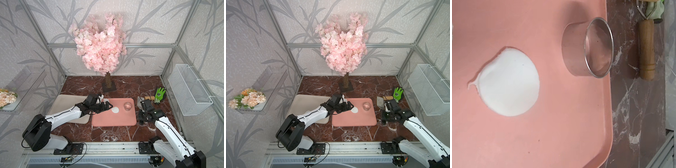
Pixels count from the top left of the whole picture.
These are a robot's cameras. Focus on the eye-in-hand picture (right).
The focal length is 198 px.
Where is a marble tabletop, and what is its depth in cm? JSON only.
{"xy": [639, 110], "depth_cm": 43.3}
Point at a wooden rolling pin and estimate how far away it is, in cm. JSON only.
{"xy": [645, 42], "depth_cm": 40.3}
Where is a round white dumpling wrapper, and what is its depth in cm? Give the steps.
Location: (509, 82)
Opposite edges: (488, 107), (532, 61)
Span in the image = sqrt((532 - 488)**2 + (107 - 61)**2) = 64 px
Actual span ~ 6.2 cm
Distance = focal length * actual span / span in the image = 198 * 6.2 / 64 = 19.2 cm
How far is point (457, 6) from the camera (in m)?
0.159
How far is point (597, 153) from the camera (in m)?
0.313
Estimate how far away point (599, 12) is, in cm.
30.0
